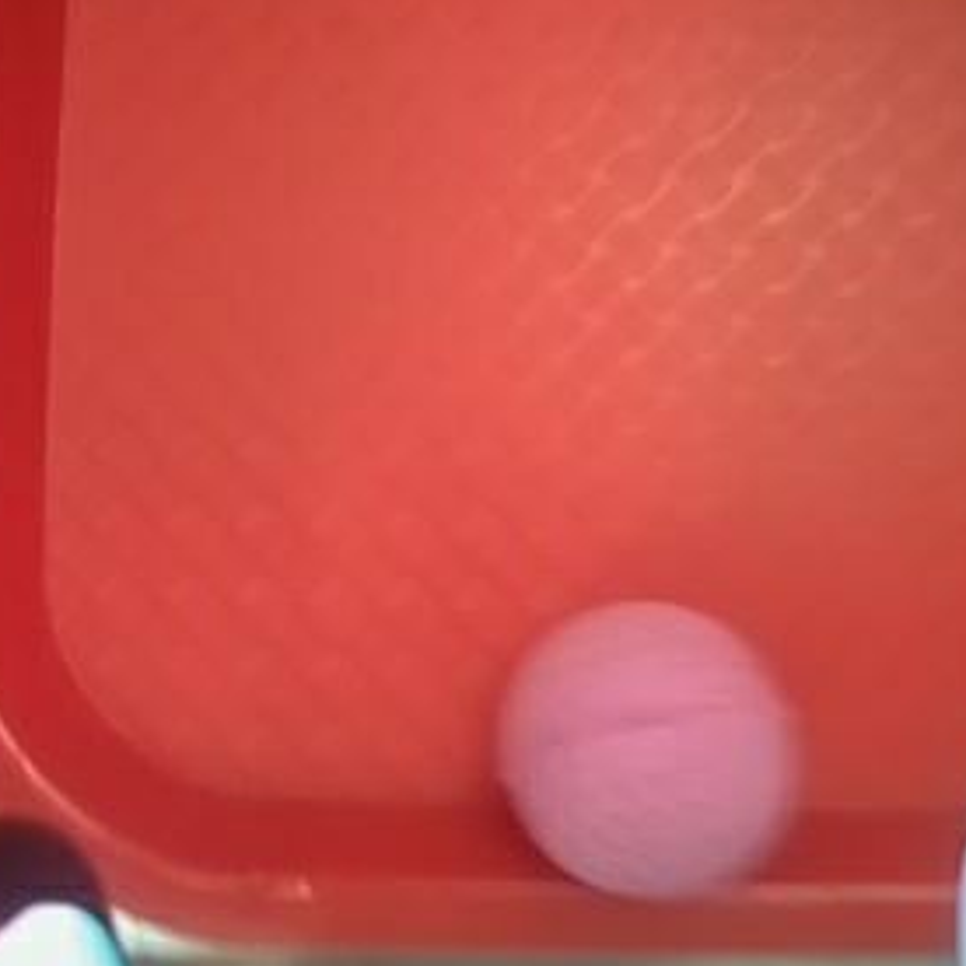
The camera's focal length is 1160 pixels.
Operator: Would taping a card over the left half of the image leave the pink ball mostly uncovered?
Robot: yes
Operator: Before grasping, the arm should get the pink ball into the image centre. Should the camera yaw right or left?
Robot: right
